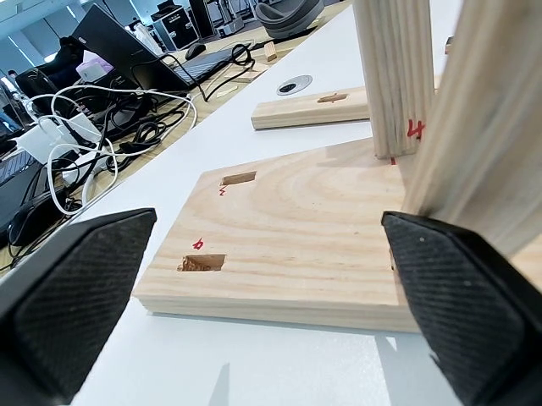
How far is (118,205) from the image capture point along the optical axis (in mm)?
347

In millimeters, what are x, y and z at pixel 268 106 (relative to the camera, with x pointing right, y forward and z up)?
(-2, 334, 133)

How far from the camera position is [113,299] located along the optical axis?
7.0 cm

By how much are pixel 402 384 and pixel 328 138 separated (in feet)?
0.720

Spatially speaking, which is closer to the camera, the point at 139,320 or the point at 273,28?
the point at 139,320

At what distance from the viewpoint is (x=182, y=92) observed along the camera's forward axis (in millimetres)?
676

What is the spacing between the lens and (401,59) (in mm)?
149

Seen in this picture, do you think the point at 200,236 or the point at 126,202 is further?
the point at 126,202

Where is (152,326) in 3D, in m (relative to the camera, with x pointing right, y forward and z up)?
(-0.086, 0.189, -0.087)

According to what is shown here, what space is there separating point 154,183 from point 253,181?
0.199 m

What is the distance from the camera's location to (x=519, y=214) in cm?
8.0

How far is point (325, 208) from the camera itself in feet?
0.550

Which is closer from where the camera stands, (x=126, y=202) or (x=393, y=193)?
(x=393, y=193)

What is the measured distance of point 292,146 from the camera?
0.287m

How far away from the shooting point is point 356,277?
5.03 inches

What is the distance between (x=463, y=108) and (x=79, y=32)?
3.107ft

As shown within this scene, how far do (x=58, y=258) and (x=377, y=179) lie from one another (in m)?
0.168

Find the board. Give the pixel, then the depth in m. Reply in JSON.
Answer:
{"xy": [296, 245], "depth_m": 0.155}
